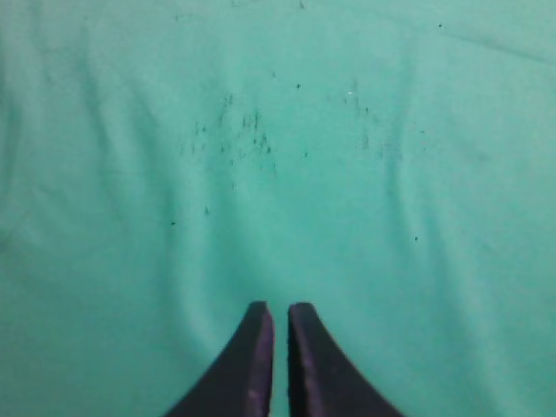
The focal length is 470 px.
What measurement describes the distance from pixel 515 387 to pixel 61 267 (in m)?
0.256

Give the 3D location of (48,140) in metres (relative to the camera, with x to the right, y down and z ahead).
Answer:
(-0.141, -0.042, 0.291)

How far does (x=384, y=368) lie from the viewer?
9.97 inches

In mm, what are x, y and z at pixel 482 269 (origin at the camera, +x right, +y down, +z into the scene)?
(112, 34, 259)

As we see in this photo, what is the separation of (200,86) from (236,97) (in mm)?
23

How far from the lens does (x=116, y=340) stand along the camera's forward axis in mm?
266

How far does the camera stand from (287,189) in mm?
275

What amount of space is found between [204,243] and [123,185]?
0.061 meters

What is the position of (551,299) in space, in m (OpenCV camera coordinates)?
(0.146, 0.049, 0.254)

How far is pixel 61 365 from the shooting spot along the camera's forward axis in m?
0.266

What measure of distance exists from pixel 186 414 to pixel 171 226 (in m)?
0.211

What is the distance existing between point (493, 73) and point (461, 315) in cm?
14.3

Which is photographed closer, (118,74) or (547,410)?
(547,410)

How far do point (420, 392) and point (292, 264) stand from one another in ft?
0.308

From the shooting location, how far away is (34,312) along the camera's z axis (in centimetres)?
27.2

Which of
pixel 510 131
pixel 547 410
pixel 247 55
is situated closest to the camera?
pixel 547 410

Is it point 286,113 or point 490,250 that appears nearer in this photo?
point 490,250

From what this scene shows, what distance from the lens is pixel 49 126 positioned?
293mm

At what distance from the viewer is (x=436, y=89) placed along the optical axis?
0.280 m

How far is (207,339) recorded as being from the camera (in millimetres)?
262

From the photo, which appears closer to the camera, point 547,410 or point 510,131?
point 547,410

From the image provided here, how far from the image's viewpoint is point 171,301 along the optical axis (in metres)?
0.268

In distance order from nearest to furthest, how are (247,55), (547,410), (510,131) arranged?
(547,410) < (510,131) < (247,55)
